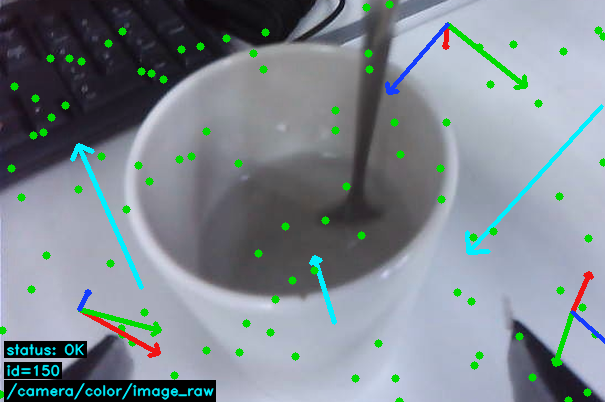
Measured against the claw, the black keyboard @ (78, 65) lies left.
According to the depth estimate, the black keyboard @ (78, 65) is 28.6 cm from the camera.
